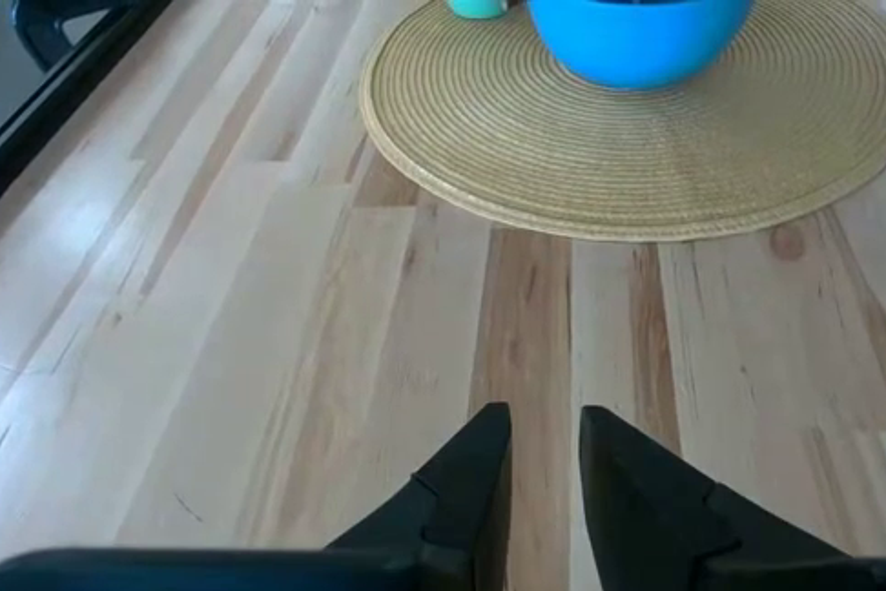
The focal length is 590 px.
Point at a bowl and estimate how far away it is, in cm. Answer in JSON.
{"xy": [633, 46], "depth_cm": 34.4}
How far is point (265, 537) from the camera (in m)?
0.23
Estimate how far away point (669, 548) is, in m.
0.07
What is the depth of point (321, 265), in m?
0.32
